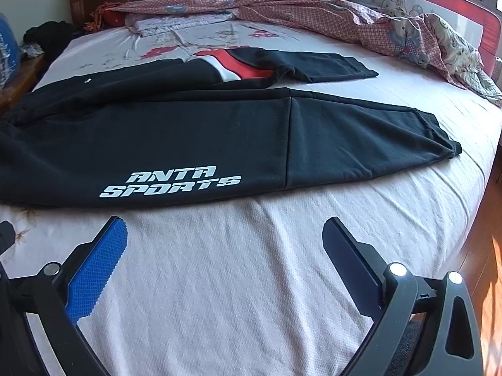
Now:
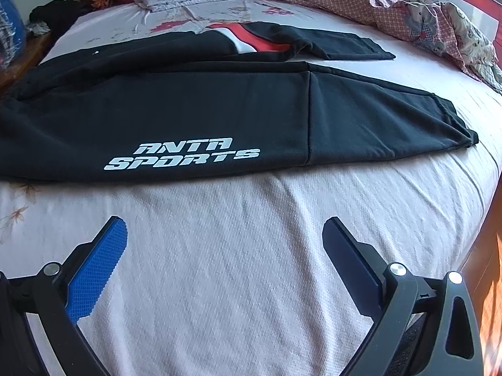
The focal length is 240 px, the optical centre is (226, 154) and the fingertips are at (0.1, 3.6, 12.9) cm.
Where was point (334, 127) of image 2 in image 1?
[312, 151]
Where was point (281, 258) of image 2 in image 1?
[260, 275]
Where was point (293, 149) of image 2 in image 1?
[272, 174]
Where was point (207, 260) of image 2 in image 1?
[194, 277]
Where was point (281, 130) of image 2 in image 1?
[261, 156]
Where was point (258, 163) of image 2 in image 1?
[239, 190]
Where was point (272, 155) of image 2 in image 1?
[252, 181]
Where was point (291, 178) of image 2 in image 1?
[271, 202]
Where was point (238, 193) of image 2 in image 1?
[222, 217]
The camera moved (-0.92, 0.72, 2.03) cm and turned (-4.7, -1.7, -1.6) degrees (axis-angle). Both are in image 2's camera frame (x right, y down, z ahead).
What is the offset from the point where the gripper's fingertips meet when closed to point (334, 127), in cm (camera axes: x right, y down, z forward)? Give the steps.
In image 1: (312, 151)
Lens distortion: too large to triangulate
Estimated depth: about 24.0 cm
Right of the camera: about 11.6 cm
Down from the camera: about -2.9 cm
From the fingertips = (right, down, depth) - fingertips = (11.6, -2.9, 24.0) - (0.1, 3.6, 12.9) = (11.5, -6.5, 11.1) cm
Between the fingers? no
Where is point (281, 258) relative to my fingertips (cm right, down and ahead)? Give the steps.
In image 1: (260, 275)
Lens distortion: significant, but it mostly cancels in the depth
Without the rotation = (260, 275) rotated by (4.7, 1.7, 1.6) degrees = (263, 253)
Parallax in x = 263 - 281 = -18 px
Pixels from centre = 263 - 226 = 37 px
Depth = (focal length * move right - pixels from centre * move ahead) / parallax = (240 * (-0.92) - 37 * 2.03) / (-18) = (-220.8 - 75.11) / (-18) = -295.91 / (-18) = 16.4 cm
Right of the camera: about 4.1 cm
Down from the camera: about 7.8 cm
From the fingertips = (right, down, depth) - fingertips = (4.1, 7.8, 16.4) - (0.1, 3.6, 12.9) = (4.0, 4.2, 3.5) cm
Between the fingers? no
